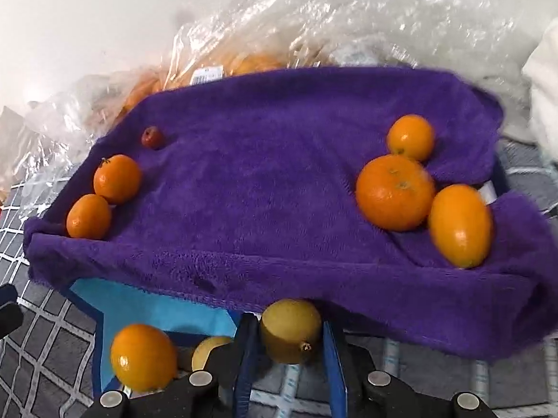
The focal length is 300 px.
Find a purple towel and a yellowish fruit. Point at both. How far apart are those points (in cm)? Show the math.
Purple towel: at (245, 216), depth ≈ 18.3 cm
Yellowish fruit: at (290, 324), depth ≈ 10.9 cm
Offset in the image plane ≈ 5.5 cm
Depth offset = 18.3 − 10.9 = 7.4 cm
Distance = √(offset in the image plane² + depth offset²) = √(5.5² + 7.4²) = 9.2 cm
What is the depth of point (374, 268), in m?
0.107
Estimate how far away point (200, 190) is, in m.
0.208
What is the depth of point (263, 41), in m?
0.301
